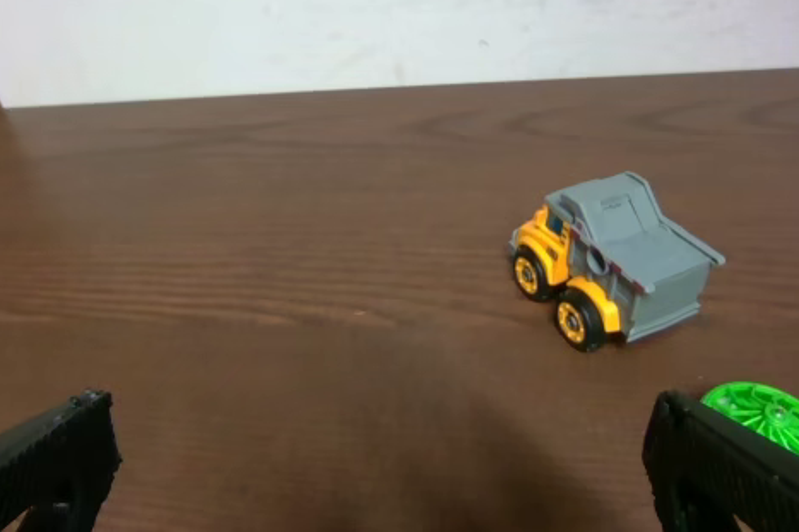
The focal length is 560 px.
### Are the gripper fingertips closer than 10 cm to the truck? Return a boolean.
false

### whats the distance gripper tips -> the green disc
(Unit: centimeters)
22.2 cm

